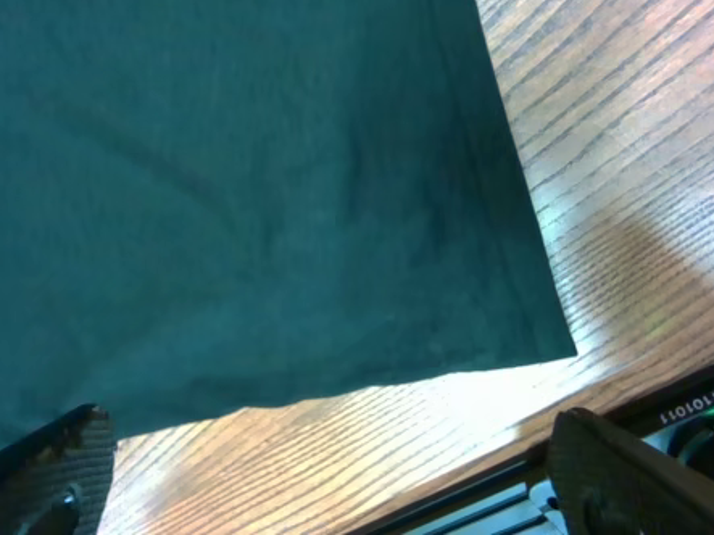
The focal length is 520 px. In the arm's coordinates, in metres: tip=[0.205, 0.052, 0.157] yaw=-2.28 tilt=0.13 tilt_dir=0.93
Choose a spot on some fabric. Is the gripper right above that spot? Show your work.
Fabric: at (179, 219)
Spot straight below the gripper: (380, 166)
Gap right in the image ≈ -0.104 m
Gap up in the image ≈ -0.034 m
Image right, in the arm's axes = (cos(yaw), sin(yaw)) = (cos(-2.28), sin(-2.28)) = (-0.651, -0.759)
Image up, in the arm's axes = (-sin(yaw), cos(yaw)) = (0.759, -0.651)
Move = gap right × image right + gap up × image up = -0.104 × (-0.651, -0.759) + (-0.034) × (0.759, -0.651) = (0.042, 0.101) m
Goal = tip + move = (0.205, 0.052) + (0.042, 0.101) = (0.247, 0.153) m
Length of the move = √(0.042² + 0.101²) = 0.109 m
Lined up (within 0.02 m)? 0.109 ≥ 0.02, so no
